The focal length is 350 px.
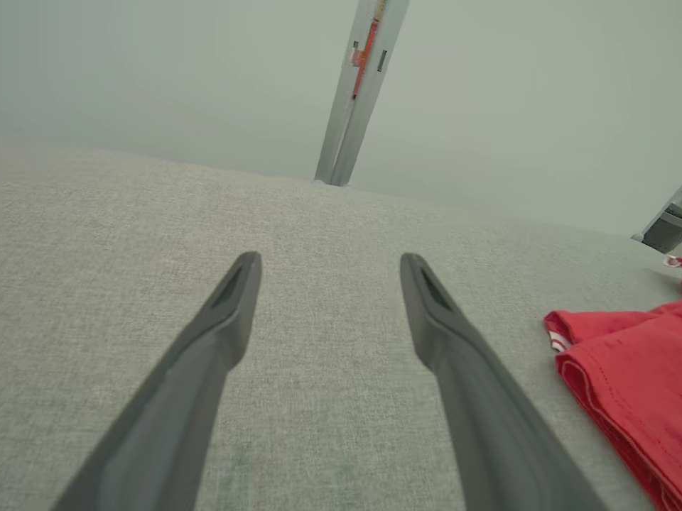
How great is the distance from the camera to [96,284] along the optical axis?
0.20m

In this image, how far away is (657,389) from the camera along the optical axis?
0.761 feet

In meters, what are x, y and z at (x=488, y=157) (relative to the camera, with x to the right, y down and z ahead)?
(0.328, -0.218, 0.779)

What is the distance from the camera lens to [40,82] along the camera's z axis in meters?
0.50

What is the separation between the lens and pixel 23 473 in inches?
4.97

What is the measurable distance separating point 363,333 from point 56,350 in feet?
0.56

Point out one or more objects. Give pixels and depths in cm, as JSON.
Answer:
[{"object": "garment", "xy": [675, 384], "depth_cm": 23.5}]

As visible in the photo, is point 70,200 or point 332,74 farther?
point 332,74

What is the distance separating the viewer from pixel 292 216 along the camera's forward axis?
12.61 inches

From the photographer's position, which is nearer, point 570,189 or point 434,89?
point 434,89

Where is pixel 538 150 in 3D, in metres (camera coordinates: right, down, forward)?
(0.450, -0.239, 0.797)

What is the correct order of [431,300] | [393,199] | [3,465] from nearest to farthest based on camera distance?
1. [431,300]
2. [3,465]
3. [393,199]

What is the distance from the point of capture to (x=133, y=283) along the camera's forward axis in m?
0.21

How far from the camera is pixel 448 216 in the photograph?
0.42 m

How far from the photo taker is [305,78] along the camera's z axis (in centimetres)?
59.2

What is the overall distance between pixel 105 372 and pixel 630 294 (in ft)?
1.59

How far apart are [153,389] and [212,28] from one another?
616 mm

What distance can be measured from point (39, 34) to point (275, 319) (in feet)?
2.00
